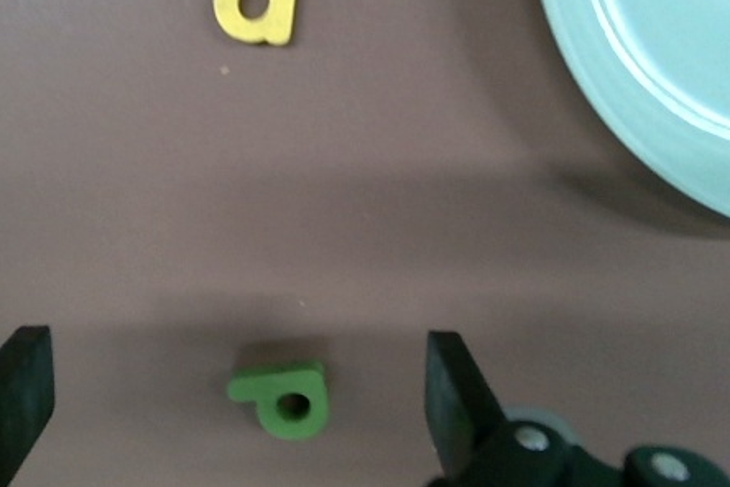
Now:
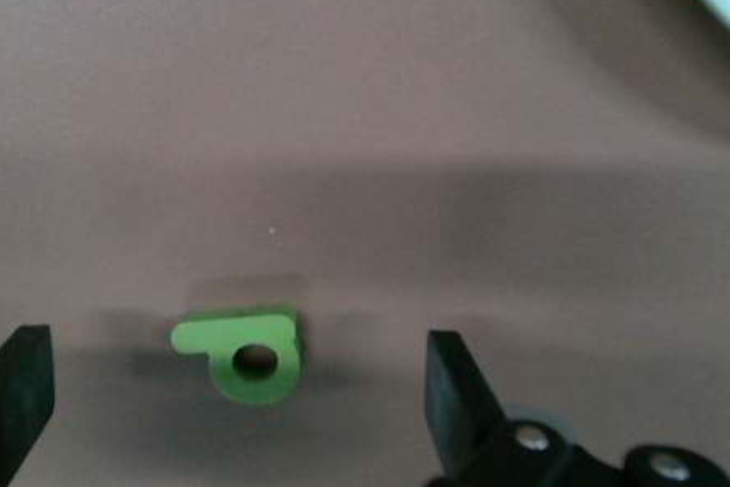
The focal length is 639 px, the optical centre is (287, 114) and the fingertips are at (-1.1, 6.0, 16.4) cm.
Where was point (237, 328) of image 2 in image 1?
[278, 381]
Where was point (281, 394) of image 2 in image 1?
[314, 429]
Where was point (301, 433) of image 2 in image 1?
[332, 465]
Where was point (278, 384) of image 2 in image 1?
[312, 422]
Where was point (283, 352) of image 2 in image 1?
[315, 398]
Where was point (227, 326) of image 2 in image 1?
[270, 380]
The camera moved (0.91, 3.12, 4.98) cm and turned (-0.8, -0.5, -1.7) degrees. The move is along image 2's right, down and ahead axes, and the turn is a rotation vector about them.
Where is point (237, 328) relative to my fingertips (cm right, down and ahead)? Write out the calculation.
Match in image 1: (278, 381)
Lens distortion: small
Corrected for the turn = (278, 381) rotated by (0.8, 0.5, 1.7) degrees = (276, 370)
Disparity in y = 370 - 328 = 42 px
Pixels from centre = 370 - 114 = 256 px
Depth = (focal length * move down - pixels from centre * move ahead) / disparity = (639 * 3.12 - 256 * 4.98) / 42 = (1993.68 - 1274.88) / 42 = 718.8 / 42 = 17.1 cm
Right of the camera = (x - centre x) * depth / focal length = (237 - 287) * 17.1 / 639 = -1.3 cm
Down from the camera = (y - centre y) * depth / focal length = (328 - 114) * 17.1 / 639 = 5.7 cm
Offset = (right, down, depth) - fingertips = (-1.3, 5.7, 17.1) - (-1.1, 6.0, 16.4) = (-0.2, -0.3, 0.7) cm
Between the fingers? maybe
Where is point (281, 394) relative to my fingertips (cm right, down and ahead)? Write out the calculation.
Match in image 1: (314, 429)
Lens distortion: small
Corrected for the turn = (314, 429) rotated by (0.8, 0.5, 1.7) degrees = (310, 419)
Disparity in x = 310 - 281 = 29 px
Pixels from centre = 310 - 287 = 23 px
Depth = (focal length * move right - pixels from centre * move ahead) / disparity = (639 * 0.91 - 23 * 4.98) / 29 = (581.49 - 114.54) / 29 = 466.95 / 29 = 16.1 cm
Right of the camera = (x - centre x) * depth / focal length = (281 - 287) * 16.1 / 639 = -0.2 cm
Down from the camera = (y - centre y) * depth / focal length = (394 - 114) * 16.1 / 639 = 7.1 cm
Offset = (right, down, depth) - fingertips = (-0.2, 7.1, 16.1) - (-1.1, 6.0, 16.4) = (0.9, 1.1, -0.3) cm
Between the fingers? maybe
